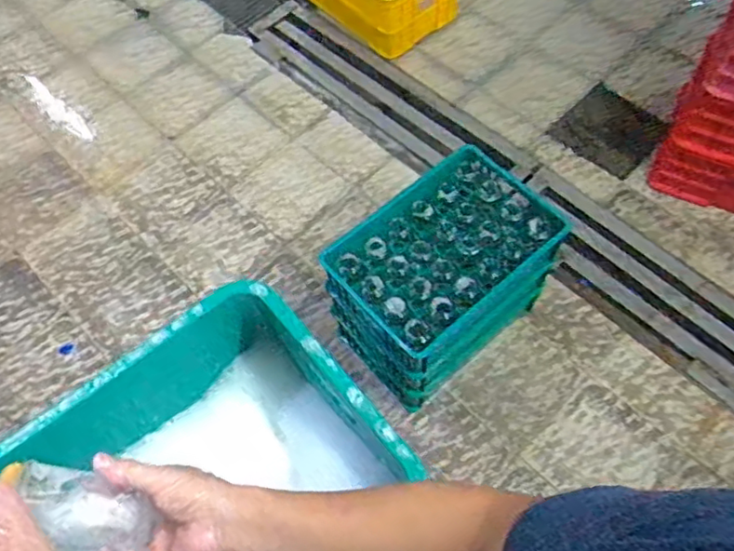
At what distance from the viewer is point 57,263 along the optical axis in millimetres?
1907

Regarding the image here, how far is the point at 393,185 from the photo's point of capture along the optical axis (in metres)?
2.021

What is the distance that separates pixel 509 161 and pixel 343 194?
65.3cm

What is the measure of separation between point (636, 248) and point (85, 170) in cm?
187.9

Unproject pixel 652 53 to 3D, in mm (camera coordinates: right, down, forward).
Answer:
(1126, -875, 2412)

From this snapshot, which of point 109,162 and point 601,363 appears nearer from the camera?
point 601,363

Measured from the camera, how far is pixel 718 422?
169.2 centimetres

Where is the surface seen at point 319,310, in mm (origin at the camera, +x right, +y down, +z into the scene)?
(-140, 102, 1797)

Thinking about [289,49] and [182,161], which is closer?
[182,161]

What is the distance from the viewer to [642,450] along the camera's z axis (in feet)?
5.366

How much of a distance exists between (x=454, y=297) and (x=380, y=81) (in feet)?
3.892

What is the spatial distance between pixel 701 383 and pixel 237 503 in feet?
5.514

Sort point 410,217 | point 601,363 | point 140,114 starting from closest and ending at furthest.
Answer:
1. point 410,217
2. point 601,363
3. point 140,114

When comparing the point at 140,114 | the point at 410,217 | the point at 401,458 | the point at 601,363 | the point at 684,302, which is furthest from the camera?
the point at 140,114

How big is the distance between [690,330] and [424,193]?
1.033 metres

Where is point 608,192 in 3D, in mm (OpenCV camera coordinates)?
(823, -284, 2082)

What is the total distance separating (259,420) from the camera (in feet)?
2.928

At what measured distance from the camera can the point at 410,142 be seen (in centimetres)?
219.5

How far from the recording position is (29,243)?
6.393ft

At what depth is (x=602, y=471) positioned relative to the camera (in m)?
1.602

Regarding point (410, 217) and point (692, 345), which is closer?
point (410, 217)

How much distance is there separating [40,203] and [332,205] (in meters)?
0.976

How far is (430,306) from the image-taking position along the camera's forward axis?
4.581 ft
